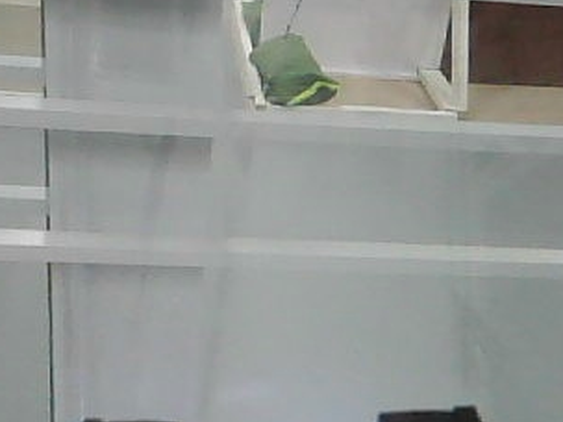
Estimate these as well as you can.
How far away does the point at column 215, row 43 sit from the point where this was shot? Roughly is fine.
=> 44 cm
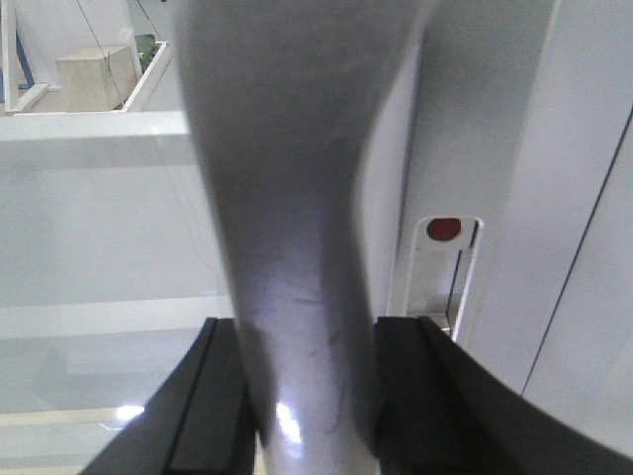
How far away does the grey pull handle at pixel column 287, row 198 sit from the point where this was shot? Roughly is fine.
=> 6 cm
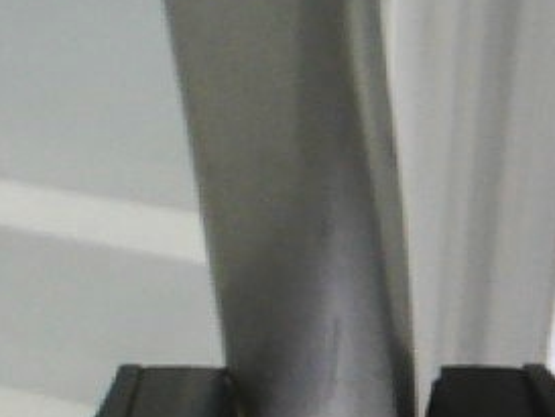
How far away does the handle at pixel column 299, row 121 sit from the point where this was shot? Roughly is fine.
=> 9 cm
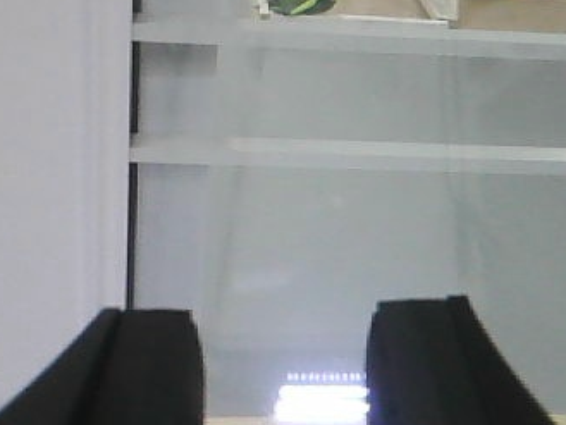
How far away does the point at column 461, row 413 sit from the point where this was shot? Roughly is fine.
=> 9 cm
